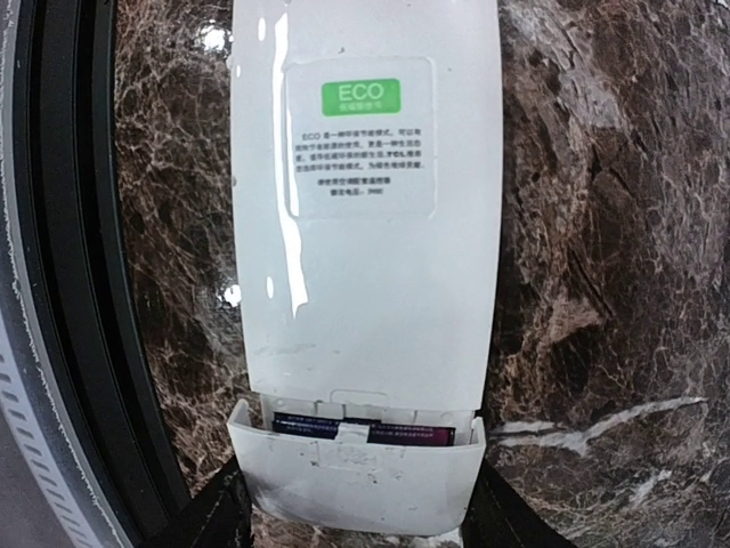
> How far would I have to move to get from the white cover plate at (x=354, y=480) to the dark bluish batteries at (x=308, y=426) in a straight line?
17 millimeters
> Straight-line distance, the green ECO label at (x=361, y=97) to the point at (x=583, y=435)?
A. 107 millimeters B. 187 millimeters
A
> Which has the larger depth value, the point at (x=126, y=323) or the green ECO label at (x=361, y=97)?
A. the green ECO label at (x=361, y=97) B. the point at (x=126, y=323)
B
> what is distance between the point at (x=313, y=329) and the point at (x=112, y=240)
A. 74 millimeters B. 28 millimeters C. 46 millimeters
A
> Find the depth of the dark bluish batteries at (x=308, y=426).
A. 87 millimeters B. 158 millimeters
A
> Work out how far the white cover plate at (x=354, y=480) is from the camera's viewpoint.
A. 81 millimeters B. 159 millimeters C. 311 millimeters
A
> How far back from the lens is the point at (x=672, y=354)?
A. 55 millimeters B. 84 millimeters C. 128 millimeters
B
